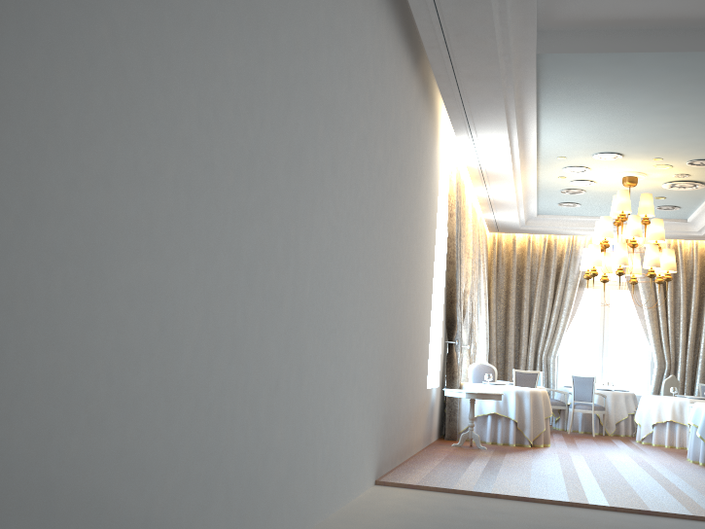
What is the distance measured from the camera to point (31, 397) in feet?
7.99

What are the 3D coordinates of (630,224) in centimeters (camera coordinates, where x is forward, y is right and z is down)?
(1331, 425, -62)

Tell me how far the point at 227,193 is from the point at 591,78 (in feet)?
22.0

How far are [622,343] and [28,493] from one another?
24.1 metres

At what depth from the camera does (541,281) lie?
18.7 m

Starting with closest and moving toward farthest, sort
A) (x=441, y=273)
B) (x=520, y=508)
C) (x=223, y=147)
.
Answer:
(x=223, y=147)
(x=520, y=508)
(x=441, y=273)

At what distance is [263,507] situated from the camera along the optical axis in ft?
15.2

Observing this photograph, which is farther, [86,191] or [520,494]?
[520,494]

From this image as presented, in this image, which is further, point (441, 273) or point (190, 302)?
point (441, 273)

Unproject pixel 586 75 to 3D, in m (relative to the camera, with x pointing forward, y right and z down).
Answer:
(9.42, 2.55, -2.06)

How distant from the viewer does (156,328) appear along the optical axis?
3.21m

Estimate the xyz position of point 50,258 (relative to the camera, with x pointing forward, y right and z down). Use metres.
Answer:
(2.49, -0.88, -0.02)

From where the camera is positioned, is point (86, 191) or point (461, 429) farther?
point (461, 429)

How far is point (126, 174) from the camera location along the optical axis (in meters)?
2.93

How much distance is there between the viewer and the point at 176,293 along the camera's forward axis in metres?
3.38

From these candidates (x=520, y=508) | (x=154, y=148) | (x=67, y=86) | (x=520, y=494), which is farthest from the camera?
(x=520, y=494)

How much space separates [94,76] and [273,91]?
6.04 ft

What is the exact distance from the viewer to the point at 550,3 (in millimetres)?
8196

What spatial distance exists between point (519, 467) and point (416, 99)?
431 cm

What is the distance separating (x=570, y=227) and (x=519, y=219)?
1.34 metres

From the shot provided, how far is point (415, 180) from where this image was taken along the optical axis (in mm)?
9485

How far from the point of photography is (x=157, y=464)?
3.28 metres

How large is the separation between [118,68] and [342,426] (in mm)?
4131
